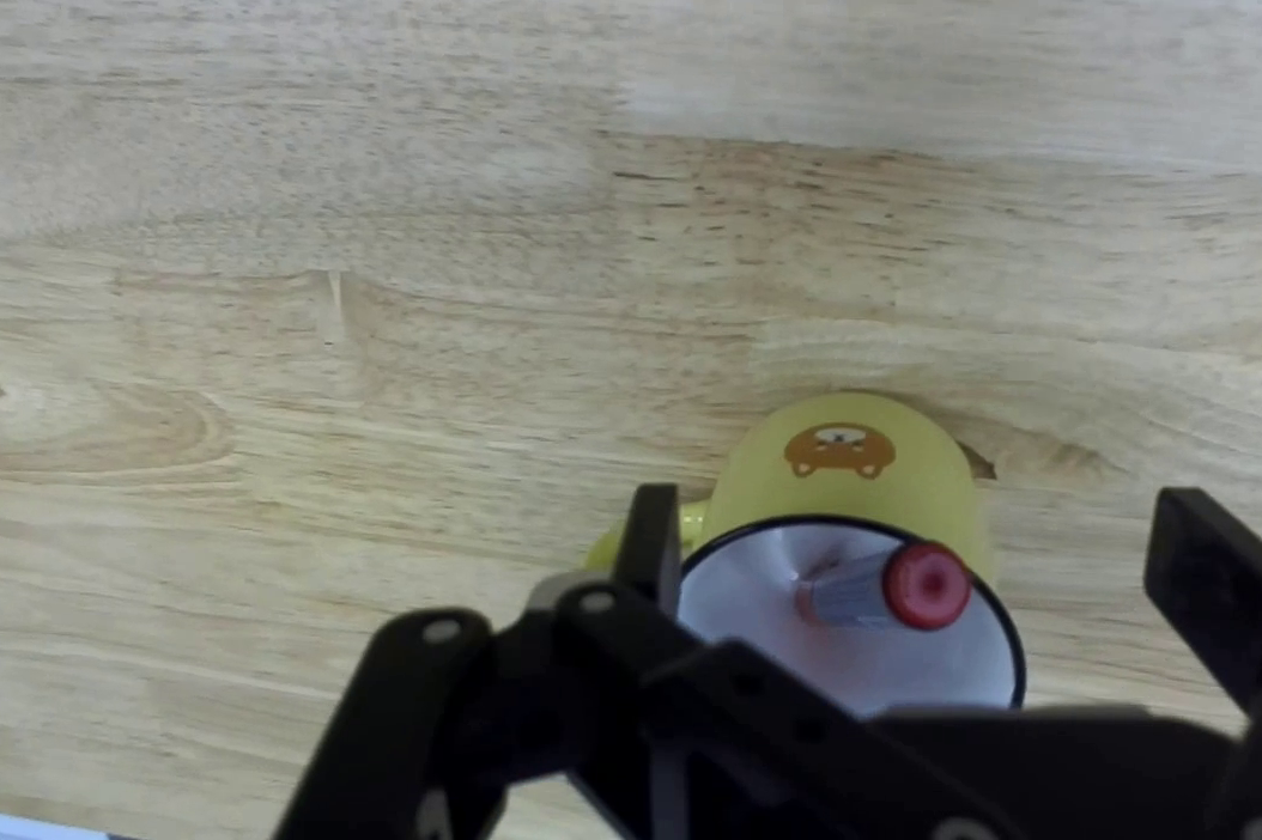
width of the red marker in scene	0.016 meters
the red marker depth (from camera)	0.186 meters
